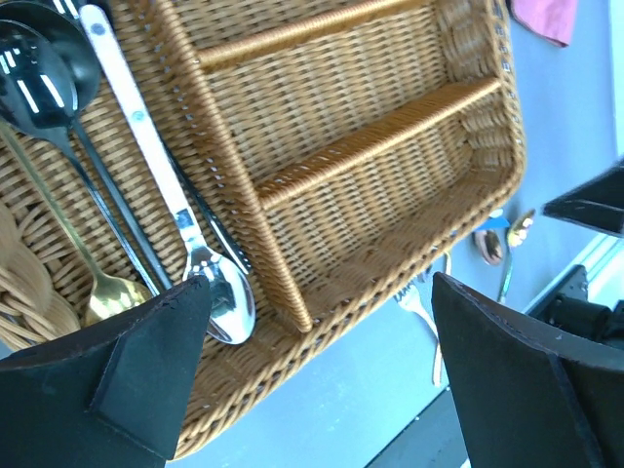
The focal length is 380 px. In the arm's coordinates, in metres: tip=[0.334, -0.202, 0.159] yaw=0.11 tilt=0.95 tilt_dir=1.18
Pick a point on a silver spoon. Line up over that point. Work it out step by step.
Silver spoon: at (232, 314)
Spot straight below the gripper: (218, 252)
Gap right in the picture ≈ 0.005 m
Gap up in the picture ≈ -0.040 m
Picture right, in the arm's axes = (cos(yaw), sin(yaw)) = (cos(0.11), sin(0.11)) = (0.994, 0.110)
Picture up, in the arm's axes = (-sin(yaw), cos(yaw)) = (-0.110, 0.994)
Move = gap right · picture right + gap up · picture up = 0.005 · (0.994, 0.110) + (-0.040) · (-0.110, 0.994) = (0.009, -0.039) m
Goal = tip + move = (0.334, -0.202) + (0.009, -0.039) = (0.343, -0.241) m
Distance to move = √(0.009² + (-0.039)²) = 0.040 m
Already lined up (within 0.02 m)? 0.040 ≥ 0.02, so no
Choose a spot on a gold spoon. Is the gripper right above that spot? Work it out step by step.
Gold spoon: at (113, 294)
Spot straight below the gripper: (218, 252)
Gap right in the picture ≈ -0.063 m
Gap up in the picture ≈ -0.020 m
Picture right, in the arm's axes = (cos(yaw), sin(yaw)) = (cos(0.11), sin(0.11)) = (0.994, 0.110)
Picture up, in the arm's axes = (-sin(yaw), cos(yaw)) = (-0.110, 0.994)
Move = gap right · picture right + gap up · picture up = -0.063 · (0.994, 0.110) + (-0.020) · (-0.110, 0.994) = (-0.060, -0.027) m
Goal = tip + move = (0.334, -0.202) + (-0.060, -0.027) = (0.274, -0.229) m
Distance to move = √((-0.060)² + (-0.027)²) = 0.066 m
Lined up (within 0.02 m)? 0.066 ≥ 0.02, so no
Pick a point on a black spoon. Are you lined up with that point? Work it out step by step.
Black spoon: at (37, 90)
Spot straight below the gripper: (218, 252)
Gap right in the picture ≈ -0.092 m
Gap up in the picture ≈ 0.085 m
Picture right, in the arm's axes = (cos(yaw), sin(yaw)) = (cos(0.11), sin(0.11)) = (0.994, 0.110)
Picture up, in the arm's axes = (-sin(yaw), cos(yaw)) = (-0.110, 0.994)
Move = gap right · picture right + gap up · picture up = -0.092 · (0.994, 0.110) + 0.085 · (-0.110, 0.994) = (-0.101, 0.074) m
Goal = tip + move = (0.334, -0.202) + (-0.101, 0.074) = (0.233, -0.128) m
Distance to move = √((-0.101)² + 0.074²) = 0.125 m
Lined up (within 0.02 m)? 0.125 ≥ 0.02, so no
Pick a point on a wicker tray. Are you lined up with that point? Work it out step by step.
Wicker tray: at (347, 132)
Spot straight below the gripper: (218, 252)
Gap right in the picture ≈ 0.112 m
Gap up in the picture ≈ 0.090 m
Picture right, in the arm's axes = (cos(yaw), sin(yaw)) = (cos(0.11), sin(0.11)) = (0.994, 0.110)
Picture up, in the arm's axes = (-sin(yaw), cos(yaw)) = (-0.110, 0.994)
Move = gap right · picture right + gap up · picture up = 0.112 · (0.994, 0.110) + 0.090 · (-0.110, 0.994) = (0.101, 0.102) m
Goal = tip + move = (0.334, -0.202) + (0.101, 0.102) = (0.435, -0.100) m
Distance to move = √(0.101² + 0.102²) = 0.144 m
Lined up (within 0.02 m)? 0.144 ≥ 0.02, so no
